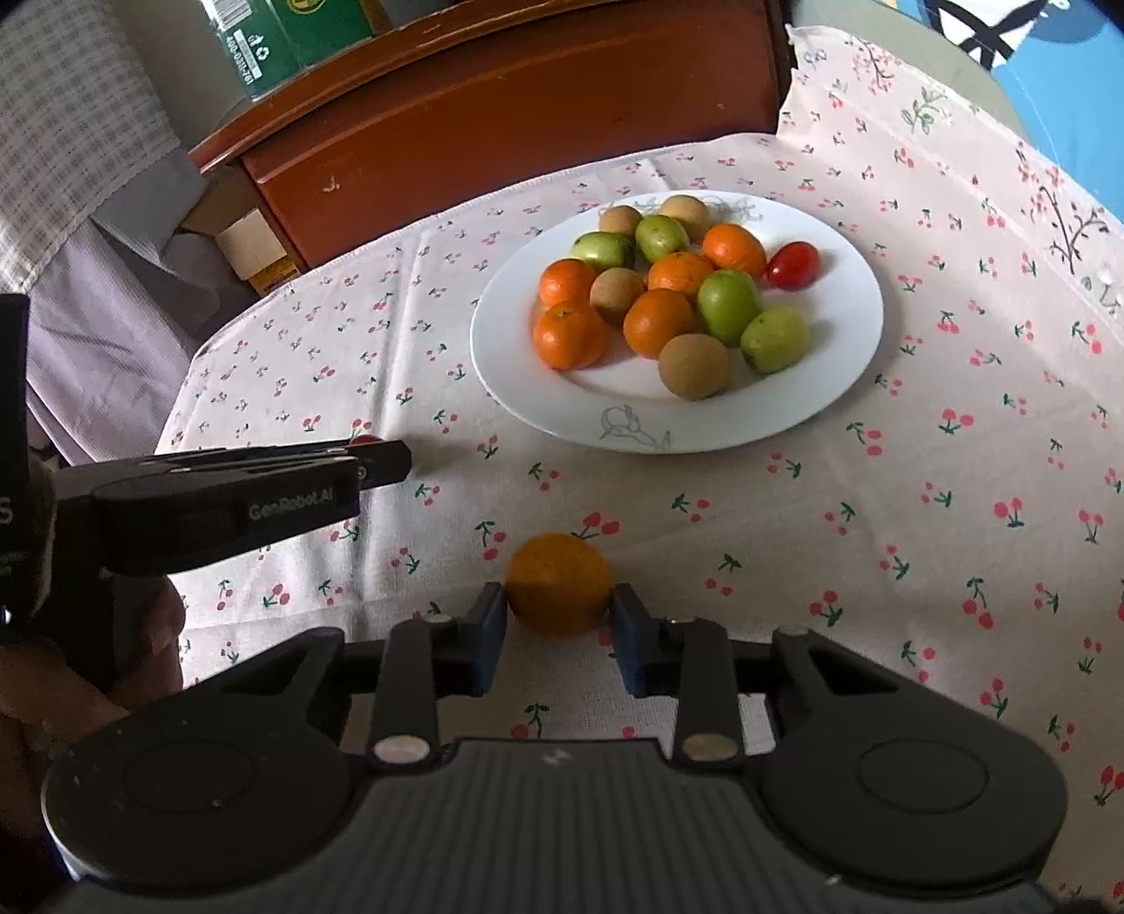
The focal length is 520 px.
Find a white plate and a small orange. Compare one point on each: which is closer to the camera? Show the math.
White plate: at (844, 331), depth ≈ 19.8 cm
Small orange: at (559, 584), depth ≈ 13.6 cm
Compare the depths: 13.6 < 19.8
Answer: small orange
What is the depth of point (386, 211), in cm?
37.9
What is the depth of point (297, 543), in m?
0.233
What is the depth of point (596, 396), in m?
0.218
